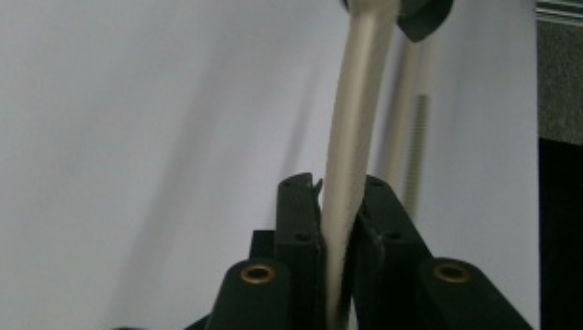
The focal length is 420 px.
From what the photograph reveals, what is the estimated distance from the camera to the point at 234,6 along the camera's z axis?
26.7cm

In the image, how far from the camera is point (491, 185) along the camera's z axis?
205 millimetres

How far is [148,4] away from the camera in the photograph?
270mm

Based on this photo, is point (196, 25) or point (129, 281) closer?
point (129, 281)

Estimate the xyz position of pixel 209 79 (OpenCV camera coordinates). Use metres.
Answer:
(-0.047, -0.049, 0.240)

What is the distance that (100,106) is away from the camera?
23.3cm

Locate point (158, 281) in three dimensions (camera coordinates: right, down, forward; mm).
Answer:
(-61, 53, 186)

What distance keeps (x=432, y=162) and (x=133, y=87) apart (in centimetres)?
16.9

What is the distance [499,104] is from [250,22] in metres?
0.152

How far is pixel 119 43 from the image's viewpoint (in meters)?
0.255

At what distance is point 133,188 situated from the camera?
0.682 feet

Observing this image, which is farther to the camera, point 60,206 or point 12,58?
point 12,58

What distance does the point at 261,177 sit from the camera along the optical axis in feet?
0.688

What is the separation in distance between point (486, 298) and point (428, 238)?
13.3cm

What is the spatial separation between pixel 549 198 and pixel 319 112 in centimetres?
22.3

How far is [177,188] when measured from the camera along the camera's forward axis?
0.207 meters

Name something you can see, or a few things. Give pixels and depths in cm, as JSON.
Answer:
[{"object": "cream bar", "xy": [349, 146], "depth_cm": 8.6}]

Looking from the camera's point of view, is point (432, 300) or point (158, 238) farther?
point (158, 238)
